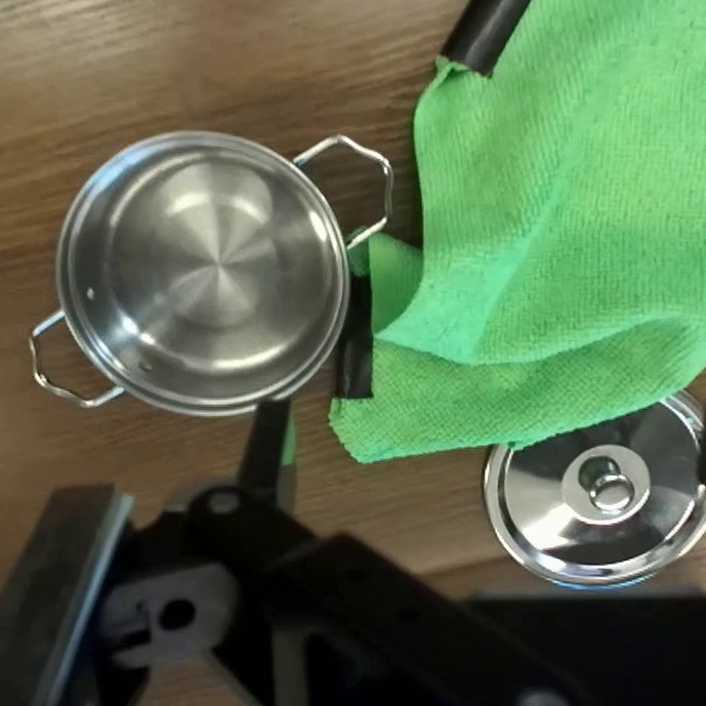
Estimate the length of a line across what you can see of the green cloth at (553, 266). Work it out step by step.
Physical span ≈ 13.9 cm
Edges: (459, 67), (623, 413)
Span in pixels = √((623 − 459)² + (413 − 67)²) = 383 px
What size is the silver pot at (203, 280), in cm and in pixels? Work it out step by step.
Physical span ≈ 10.4 cm
Edges: (56, 270), (349, 277)
Span in pixels = √((349 − 56)² + (277 − 270)²) = 293 px
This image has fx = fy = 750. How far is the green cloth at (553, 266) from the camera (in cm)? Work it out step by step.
Depth = focal length × physical span ÷ span in pixels = 750 × 13.9 ÷ 383 = 27.2 cm
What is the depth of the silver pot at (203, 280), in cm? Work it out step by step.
Depth = focal length × physical span ÷ span in pixels = 750 × 10.4 ÷ 293 = 26.6 cm
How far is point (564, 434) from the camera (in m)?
0.312
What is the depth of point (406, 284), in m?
0.264
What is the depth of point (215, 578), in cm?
11.3
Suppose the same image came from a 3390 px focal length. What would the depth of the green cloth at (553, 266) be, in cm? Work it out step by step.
Depth = focal length × physical span ÷ span in pixels = 3390 × 13.9 ÷ 383 = 123.0 cm
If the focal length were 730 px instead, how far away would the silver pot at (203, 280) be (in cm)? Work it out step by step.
Depth = focal length × physical span ÷ span in pixels = 730 × 10.4 ÷ 293 = 25.9 cm
